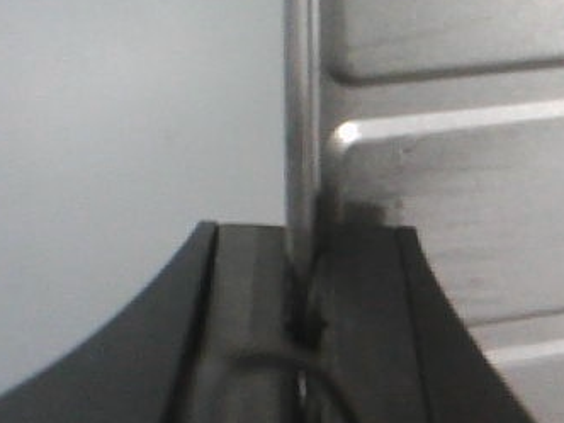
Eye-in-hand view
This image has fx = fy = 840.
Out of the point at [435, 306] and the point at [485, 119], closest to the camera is the point at [435, 306].
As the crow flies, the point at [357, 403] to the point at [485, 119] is 61 mm.
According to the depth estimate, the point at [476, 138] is 128 mm from the camera.
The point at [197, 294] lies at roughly 101 mm from the camera.
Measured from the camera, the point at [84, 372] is 82 mm away.
